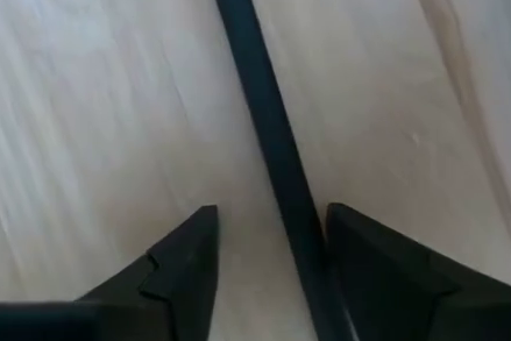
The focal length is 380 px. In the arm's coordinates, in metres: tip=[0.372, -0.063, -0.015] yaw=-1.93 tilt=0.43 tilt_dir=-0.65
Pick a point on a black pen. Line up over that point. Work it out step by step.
Black pen: pixel (265, 134)
Going straight down, the gripper lands at: (269, 215)
Offset right in the image: about -0.004 m
Offset up in the image: about 0.022 m
Image right, in the arm's axes = (cos(yaw), sin(yaw)) = (cos(-1.93), sin(-1.93)) = (-0.352, -0.936)
Image up, in the arm's axes = (-sin(yaw), cos(yaw)) = (0.936, -0.352)
Move = offset right * image right + offset up * image up = -0.004 * (-0.352, -0.936) + 0.022 * (0.936, -0.352) = (0.022, -0.004) m
Target = tip + move = (0.372, -0.063) + (0.022, -0.004) = (0.394, -0.067) m
Length of the move = sqrt(0.022^2 + (-0.004)^2) = 0.022 m
Lined up already (within 0.02 m)? 0.022 >= 0.02, so no
